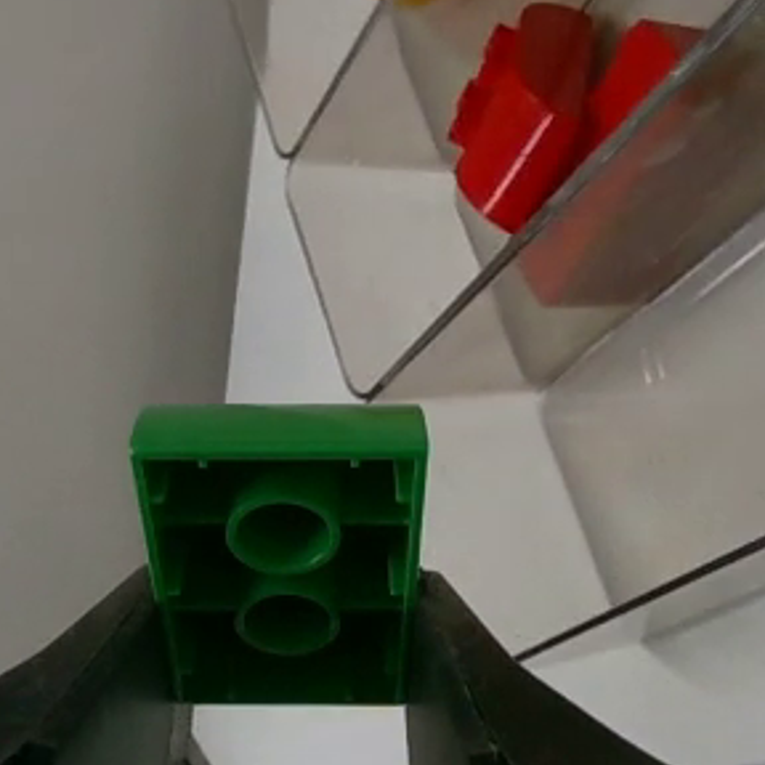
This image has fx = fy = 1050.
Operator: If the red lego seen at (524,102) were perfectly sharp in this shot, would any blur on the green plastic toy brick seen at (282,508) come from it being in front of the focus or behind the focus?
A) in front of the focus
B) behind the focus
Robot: A)
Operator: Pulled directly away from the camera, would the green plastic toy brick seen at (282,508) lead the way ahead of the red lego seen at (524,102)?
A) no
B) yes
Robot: A)
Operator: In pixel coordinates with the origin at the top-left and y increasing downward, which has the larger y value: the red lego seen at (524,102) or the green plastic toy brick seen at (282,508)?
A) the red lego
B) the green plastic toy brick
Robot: B)
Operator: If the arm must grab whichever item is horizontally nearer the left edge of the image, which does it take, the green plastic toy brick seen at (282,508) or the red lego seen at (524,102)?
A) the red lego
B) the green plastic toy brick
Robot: B)
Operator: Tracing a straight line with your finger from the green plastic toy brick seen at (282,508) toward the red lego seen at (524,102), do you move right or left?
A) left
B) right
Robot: B)
